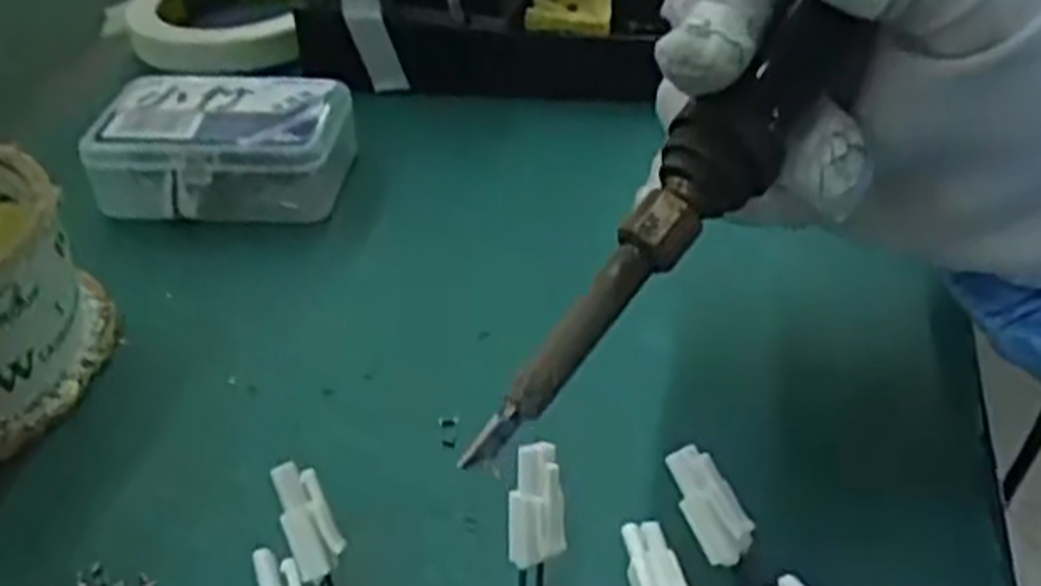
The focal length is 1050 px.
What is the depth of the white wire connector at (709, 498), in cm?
23.0
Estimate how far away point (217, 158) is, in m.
0.362
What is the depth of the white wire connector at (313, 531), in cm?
22.8
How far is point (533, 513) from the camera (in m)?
0.221
